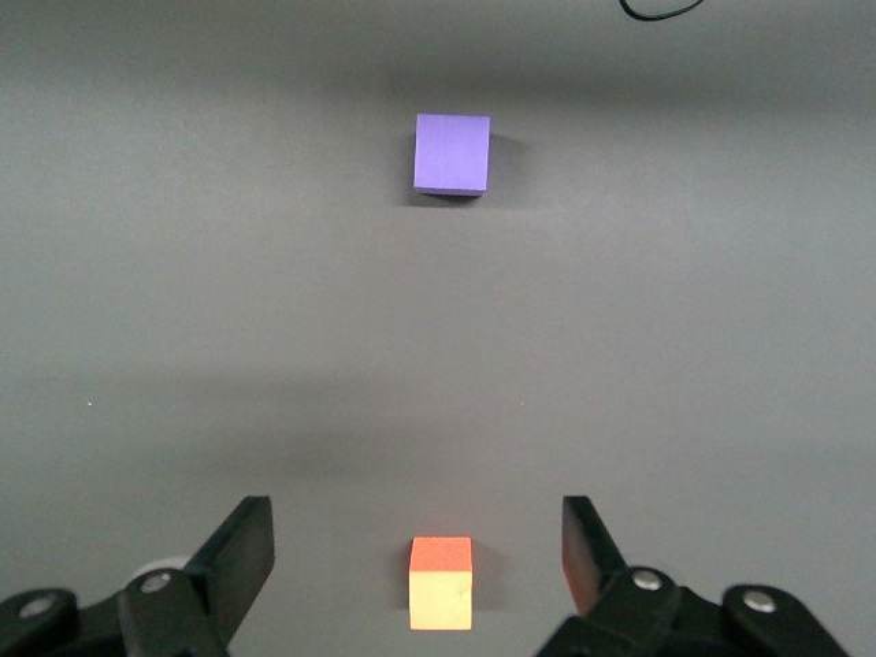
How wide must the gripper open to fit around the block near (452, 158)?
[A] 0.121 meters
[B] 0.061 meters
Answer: B
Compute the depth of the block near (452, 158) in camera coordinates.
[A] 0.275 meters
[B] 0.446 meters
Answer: B
